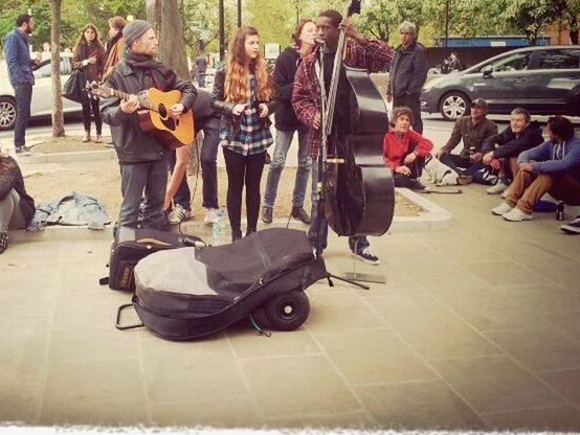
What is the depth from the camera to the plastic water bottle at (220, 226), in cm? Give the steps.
Edge pixels: (219, 208), (218, 244)
Physical span parallel to the image plane ≈ 31.5 cm
Span in pixels = √((219 − 218)² + (244 − 208)²) = 36 px
Focal length ≈ 690 px
Distance = focal length × physical span ÷ span in pixels = 690 × 31.5 ÷ 36 = 603.8 cm
